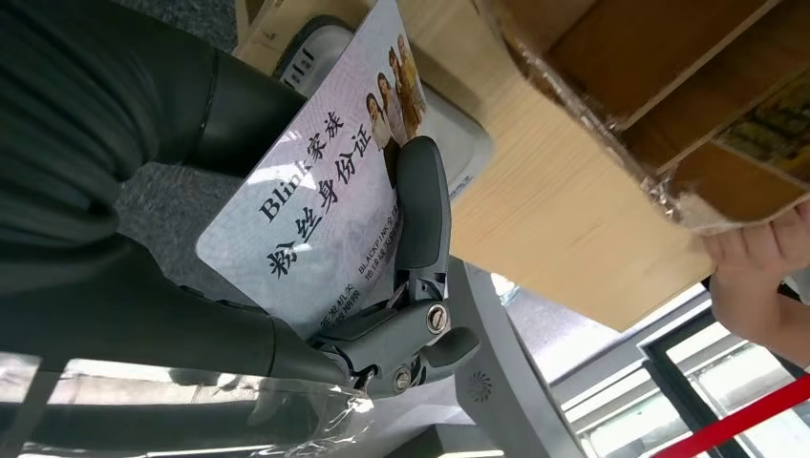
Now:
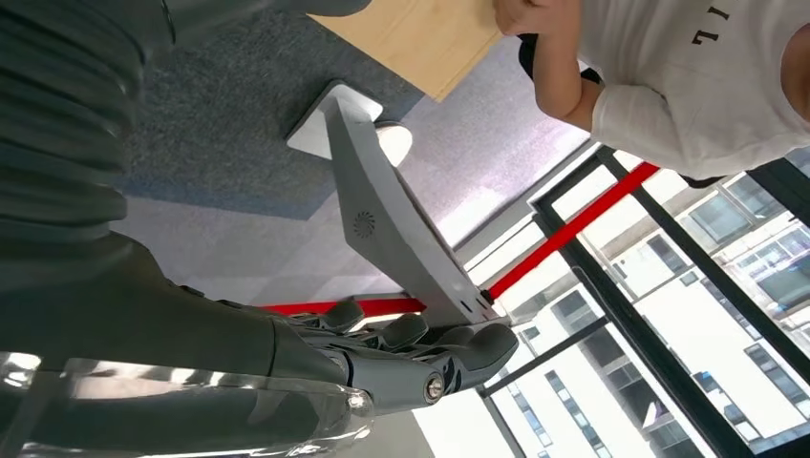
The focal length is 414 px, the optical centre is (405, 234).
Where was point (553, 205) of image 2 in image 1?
[667, 352]
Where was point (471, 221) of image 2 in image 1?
[573, 360]
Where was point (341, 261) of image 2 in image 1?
[430, 391]
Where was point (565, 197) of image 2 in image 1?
[680, 346]
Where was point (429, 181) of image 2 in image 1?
[534, 320]
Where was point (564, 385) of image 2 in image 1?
out of view
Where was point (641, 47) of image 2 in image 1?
out of view
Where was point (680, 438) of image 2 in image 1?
out of view
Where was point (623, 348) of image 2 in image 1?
out of view
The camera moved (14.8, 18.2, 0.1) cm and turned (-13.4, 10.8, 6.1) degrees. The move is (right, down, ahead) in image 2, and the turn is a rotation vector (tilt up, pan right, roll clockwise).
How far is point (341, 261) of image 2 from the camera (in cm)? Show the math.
Match in image 1: (430, 391)
Lens distortion: small
Without the rotation = (430, 391) rotated by (13.4, -10.8, -6.1) degrees = (363, 289)
Parallax in y = 289 − 261 = 28 px
Pixels from centre = 289 − 234 = 55 px
Depth = (focal length × move down − pixels from centre × move ahead) ÷ parallax = (414 × 18.2 − 55 × 0.1) ÷ 28 = (7534.8 − 5.5) ÷ 28 = 7529.3 ÷ 28 = 268.9 cm
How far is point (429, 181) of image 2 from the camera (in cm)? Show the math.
Match in image 1: (534, 320)
Lens distortion: small
Without the rotation = (534, 320) rotated by (13.4, -10.8, -6.1) degrees = (453, 211)
Parallax in y = 211 − 181 = 30 px
Pixels from centre = 211 − 234 = -23 px
Depth = (focal length × move down − pixels from centre × move ahead) ÷ parallax = (414 × 18.2 − (-23) × 0.1) ÷ 30 = (7534.8 − (-2.3)) ÷ 30 = 7537.1 ÷ 30 = 251.2 cm
